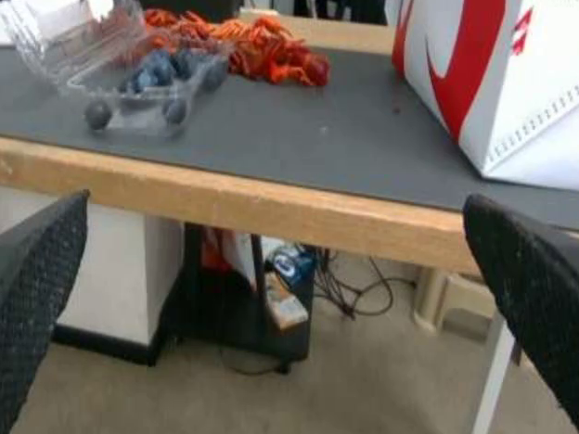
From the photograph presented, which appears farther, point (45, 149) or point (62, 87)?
point (62, 87)

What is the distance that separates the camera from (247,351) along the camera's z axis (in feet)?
4.29

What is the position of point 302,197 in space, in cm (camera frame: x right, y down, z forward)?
(0.7, -1.0, 29.8)

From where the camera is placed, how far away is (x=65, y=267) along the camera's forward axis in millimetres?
97

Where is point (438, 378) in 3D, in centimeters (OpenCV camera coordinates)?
(42.0, 34.7, 136.5)

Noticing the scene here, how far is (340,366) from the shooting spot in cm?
135.1

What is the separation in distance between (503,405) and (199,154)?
4.087 ft

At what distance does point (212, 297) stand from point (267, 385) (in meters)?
0.27

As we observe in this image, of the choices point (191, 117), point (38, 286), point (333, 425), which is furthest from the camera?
point (333, 425)

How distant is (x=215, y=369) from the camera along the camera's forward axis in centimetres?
127.7

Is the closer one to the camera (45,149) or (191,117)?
(45,149)

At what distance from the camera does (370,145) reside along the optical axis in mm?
373

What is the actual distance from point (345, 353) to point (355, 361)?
3.5 cm

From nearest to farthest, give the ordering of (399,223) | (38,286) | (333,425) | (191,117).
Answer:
(38,286) < (399,223) < (191,117) < (333,425)

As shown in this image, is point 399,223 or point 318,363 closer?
point 399,223

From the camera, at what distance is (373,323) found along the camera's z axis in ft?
4.94

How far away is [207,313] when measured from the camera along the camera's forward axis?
1.34 meters

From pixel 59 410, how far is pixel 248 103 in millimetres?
992

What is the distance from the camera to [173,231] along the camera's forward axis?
52.83 inches

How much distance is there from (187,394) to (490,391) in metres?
0.73

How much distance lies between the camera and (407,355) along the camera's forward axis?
55.86 inches

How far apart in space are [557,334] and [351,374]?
1.28 metres

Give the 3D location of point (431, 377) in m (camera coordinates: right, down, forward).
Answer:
(0.401, 0.345, 1.362)
